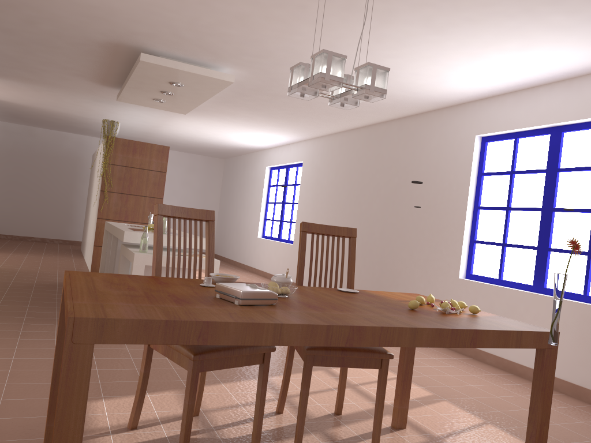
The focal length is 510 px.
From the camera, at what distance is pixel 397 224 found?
6.09 m

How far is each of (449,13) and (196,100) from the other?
11.4 ft

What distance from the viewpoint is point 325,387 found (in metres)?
3.35

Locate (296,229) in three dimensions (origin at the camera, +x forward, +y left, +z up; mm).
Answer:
(8647, -15, -132)

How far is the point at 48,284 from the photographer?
601 cm

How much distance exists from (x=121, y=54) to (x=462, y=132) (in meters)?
3.51

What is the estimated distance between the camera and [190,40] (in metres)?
4.38

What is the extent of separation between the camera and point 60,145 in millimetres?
11403

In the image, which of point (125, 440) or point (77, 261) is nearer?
point (125, 440)

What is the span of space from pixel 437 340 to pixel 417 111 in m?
4.47

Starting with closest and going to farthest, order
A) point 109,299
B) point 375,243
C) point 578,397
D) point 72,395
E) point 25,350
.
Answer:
point 72,395 → point 109,299 → point 25,350 → point 578,397 → point 375,243

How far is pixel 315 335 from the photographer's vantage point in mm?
1574

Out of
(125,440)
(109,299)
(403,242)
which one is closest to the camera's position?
(109,299)

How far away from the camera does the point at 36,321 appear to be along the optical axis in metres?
4.21

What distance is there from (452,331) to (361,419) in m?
1.30

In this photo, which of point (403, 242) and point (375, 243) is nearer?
point (403, 242)

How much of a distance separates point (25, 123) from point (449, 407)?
34.5ft

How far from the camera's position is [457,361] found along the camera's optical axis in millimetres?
4557

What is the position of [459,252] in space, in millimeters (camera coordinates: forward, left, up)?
(5123, -1638, -309)

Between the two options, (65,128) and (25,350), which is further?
(65,128)

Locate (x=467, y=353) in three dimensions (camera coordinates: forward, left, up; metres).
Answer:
(4.85, -1.63, -1.25)

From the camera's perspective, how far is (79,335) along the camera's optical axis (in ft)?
4.24

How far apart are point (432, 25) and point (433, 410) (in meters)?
2.53
